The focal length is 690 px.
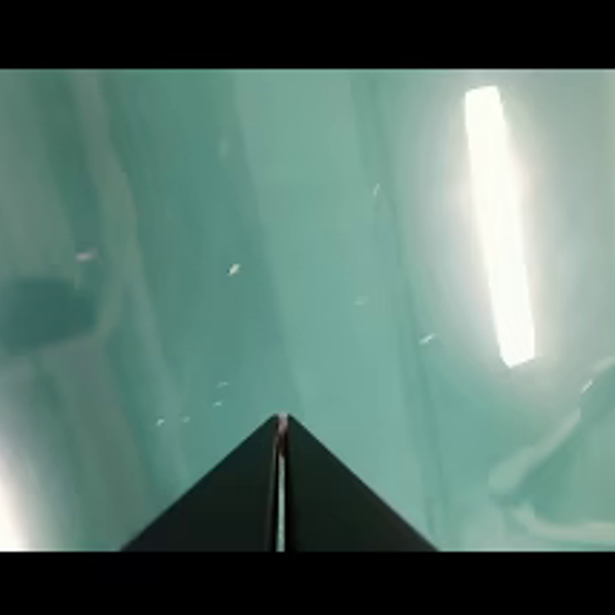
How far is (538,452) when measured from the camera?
483 mm

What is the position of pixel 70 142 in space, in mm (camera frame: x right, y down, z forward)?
(-113, -79, 328)

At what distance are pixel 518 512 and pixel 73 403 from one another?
1.029 feet

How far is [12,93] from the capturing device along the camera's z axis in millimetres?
315

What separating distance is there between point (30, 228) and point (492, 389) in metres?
0.301

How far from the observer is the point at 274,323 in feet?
1.272

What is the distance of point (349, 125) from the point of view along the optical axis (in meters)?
0.388

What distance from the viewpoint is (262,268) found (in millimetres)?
379

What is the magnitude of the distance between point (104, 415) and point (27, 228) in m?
0.102

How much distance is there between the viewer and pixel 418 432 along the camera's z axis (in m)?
0.438

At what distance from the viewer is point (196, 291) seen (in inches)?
14.39

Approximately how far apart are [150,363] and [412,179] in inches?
7.28

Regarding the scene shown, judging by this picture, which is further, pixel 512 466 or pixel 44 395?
pixel 512 466

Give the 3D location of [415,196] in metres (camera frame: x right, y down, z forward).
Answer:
(0.064, -0.066, 0.413)

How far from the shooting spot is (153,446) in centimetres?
36.8

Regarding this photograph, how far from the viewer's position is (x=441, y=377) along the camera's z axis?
1.443ft

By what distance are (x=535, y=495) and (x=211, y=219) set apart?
0.303 meters

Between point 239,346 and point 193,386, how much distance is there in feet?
0.110

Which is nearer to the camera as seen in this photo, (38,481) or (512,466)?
(38,481)

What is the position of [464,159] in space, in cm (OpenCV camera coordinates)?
(9.5, -9.0, 42.3)
